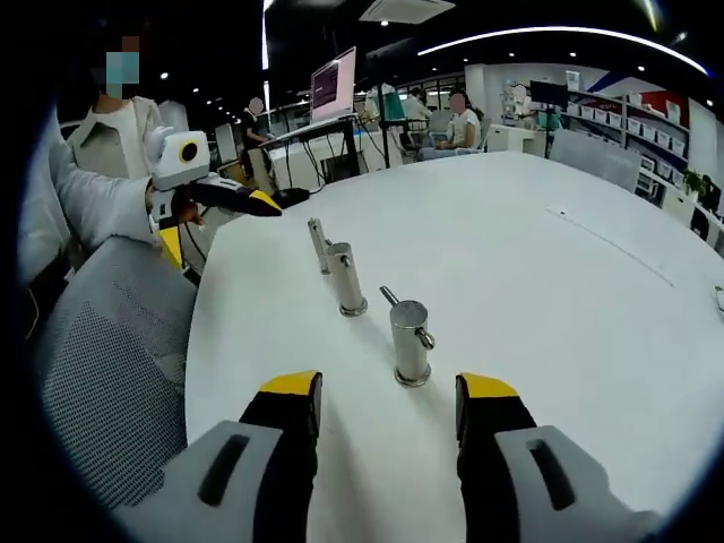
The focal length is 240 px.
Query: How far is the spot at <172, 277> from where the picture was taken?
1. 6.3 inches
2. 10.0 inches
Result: 2. 10.0 inches
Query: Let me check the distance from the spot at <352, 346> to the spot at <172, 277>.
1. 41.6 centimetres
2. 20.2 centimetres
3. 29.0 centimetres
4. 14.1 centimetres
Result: 3. 29.0 centimetres
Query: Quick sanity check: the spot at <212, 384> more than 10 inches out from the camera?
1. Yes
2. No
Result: 2. No
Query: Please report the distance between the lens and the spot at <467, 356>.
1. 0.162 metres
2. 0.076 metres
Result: 1. 0.162 metres
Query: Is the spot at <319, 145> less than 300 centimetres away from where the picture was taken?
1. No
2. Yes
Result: 2. Yes
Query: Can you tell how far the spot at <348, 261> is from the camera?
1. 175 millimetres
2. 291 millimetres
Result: 1. 175 millimetres
